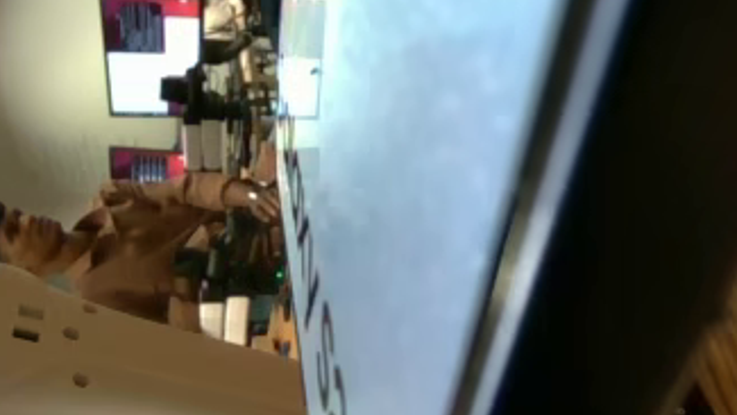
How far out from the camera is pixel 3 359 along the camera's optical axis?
0.216 metres

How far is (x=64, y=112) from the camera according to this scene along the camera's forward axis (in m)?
3.686

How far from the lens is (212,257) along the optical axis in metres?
1.797

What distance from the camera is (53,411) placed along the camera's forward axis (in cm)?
22.1

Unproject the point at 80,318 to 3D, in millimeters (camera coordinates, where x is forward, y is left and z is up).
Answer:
(246, 97, -38)

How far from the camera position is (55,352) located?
0.749ft

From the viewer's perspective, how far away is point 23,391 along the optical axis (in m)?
0.216

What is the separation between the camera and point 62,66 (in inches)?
143.08

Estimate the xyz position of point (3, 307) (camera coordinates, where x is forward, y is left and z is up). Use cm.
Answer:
(23.1, 11.6, -3.2)

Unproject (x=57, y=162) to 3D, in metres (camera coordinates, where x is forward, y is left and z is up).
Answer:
(3.736, 1.585, 0.230)

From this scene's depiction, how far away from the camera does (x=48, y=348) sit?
228mm

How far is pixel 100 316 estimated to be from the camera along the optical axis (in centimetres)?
25.1
